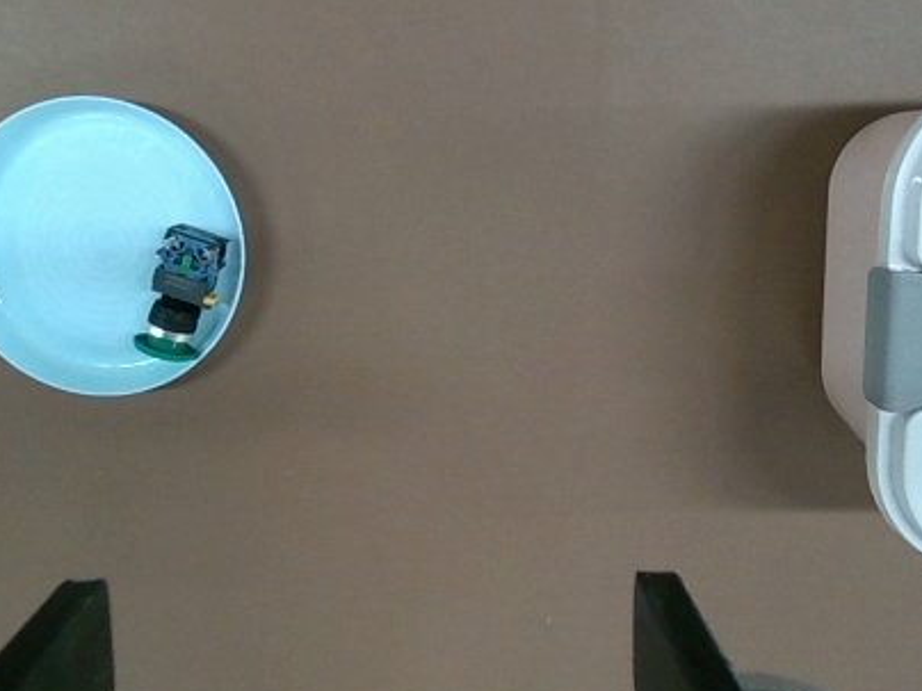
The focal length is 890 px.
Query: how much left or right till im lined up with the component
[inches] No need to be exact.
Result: left 5 in
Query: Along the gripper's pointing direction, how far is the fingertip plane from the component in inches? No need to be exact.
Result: 14 in
